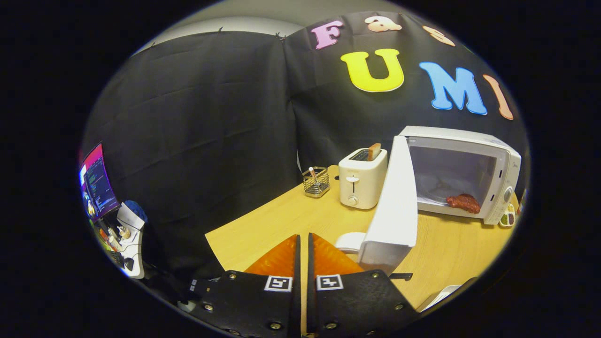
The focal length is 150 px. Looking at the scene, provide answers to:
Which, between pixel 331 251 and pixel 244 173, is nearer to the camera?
pixel 331 251

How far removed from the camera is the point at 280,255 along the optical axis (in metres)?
0.10

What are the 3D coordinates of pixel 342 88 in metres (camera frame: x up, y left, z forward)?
(0.520, -0.195, 0.666)

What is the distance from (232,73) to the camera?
0.60 m

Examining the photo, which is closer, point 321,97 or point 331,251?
point 331,251

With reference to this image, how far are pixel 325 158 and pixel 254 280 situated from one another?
2.919 feet

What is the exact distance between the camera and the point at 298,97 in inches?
33.48

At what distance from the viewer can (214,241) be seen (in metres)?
0.40

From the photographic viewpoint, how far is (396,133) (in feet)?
1.98

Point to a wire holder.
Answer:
[316,182]

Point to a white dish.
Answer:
[350,241]

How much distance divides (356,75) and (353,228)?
0.78 m

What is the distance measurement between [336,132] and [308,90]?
1.139ft

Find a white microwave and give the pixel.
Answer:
[488,155]

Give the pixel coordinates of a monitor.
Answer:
[96, 183]

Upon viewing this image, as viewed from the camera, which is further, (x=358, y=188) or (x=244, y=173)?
(x=244, y=173)

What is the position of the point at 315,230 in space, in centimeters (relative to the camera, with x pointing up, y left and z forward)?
(-17.6, -3.0, 40.0)

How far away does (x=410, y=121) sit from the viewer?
541mm

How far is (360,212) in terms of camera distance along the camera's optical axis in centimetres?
43.0

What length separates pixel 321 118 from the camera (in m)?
0.82

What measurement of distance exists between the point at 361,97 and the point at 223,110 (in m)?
0.70

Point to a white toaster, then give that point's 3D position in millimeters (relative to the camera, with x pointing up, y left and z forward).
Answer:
[361, 180], at (-18, -153, 396)

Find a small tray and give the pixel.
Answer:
(507, 218)
